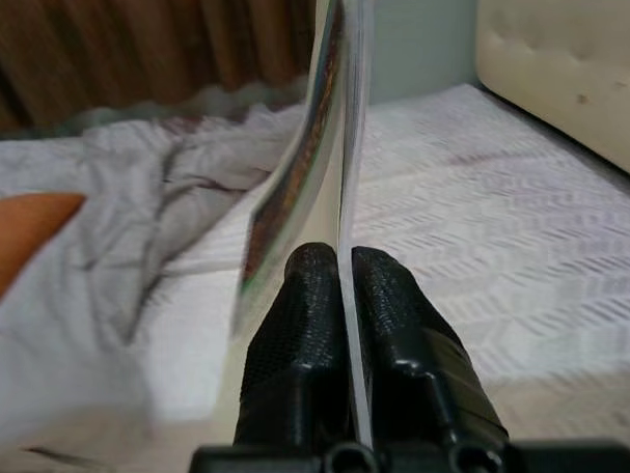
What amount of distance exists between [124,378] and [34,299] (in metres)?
0.15

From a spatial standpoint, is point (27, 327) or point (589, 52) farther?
point (589, 52)

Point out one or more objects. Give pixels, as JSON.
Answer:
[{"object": "booklet", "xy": [332, 145]}]

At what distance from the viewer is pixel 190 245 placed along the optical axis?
0.73m

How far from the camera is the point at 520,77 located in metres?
0.90

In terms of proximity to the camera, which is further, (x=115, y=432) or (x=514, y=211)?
(x=514, y=211)

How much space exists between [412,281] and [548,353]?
0.45m

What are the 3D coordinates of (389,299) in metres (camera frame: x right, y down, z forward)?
(0.013, 0.011, 0.072)

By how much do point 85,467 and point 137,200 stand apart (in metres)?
0.40

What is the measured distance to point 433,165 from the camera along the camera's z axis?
2.737 ft

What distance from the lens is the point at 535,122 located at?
0.91m

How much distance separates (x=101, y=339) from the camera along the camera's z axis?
48.8 cm

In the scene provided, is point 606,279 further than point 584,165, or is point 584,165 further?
point 584,165

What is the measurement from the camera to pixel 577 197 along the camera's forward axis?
653mm

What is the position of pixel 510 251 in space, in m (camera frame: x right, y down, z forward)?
(0.267, 0.021, 0.574)

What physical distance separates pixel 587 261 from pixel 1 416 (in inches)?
26.06

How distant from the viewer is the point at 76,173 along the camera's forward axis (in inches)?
40.17

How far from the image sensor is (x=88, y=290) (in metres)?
0.54
